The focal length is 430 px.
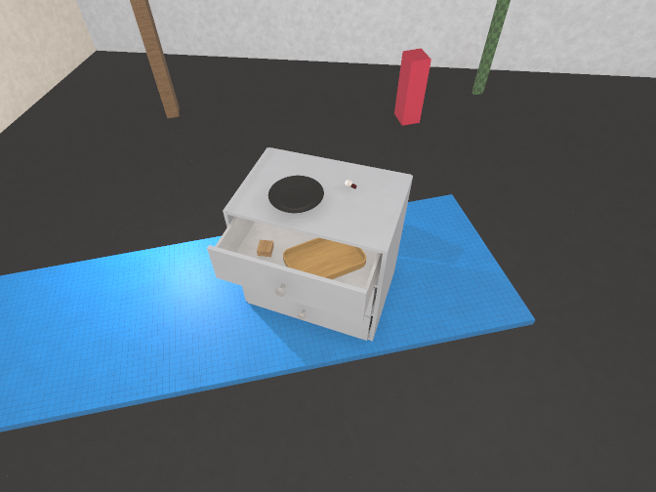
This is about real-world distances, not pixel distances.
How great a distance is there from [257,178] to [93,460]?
5.197 feet

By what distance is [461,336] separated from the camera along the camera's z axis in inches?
54.91

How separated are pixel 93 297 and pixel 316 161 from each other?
94.3 centimetres

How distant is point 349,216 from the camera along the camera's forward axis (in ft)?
3.661

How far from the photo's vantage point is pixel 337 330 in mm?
1369

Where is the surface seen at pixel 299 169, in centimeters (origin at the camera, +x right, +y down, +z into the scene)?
(-8.5, -22.5, 124.3)

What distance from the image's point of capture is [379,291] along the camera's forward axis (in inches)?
45.77

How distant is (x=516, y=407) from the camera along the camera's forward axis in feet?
6.742

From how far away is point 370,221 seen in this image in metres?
1.104

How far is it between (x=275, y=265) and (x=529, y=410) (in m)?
1.620

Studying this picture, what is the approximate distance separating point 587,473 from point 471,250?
3.640 feet

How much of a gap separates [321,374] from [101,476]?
1098 millimetres

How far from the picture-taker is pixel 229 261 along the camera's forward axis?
106.8cm

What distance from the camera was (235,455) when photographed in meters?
1.878

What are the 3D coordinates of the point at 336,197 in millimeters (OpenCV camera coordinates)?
(21, -131, 1163)

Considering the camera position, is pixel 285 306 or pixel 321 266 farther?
pixel 285 306

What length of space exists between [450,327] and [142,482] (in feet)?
4.858

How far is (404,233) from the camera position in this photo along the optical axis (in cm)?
167.0

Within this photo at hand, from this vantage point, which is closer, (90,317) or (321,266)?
(321,266)

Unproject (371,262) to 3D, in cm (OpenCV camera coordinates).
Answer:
(11.8, 4.4, 119.5)
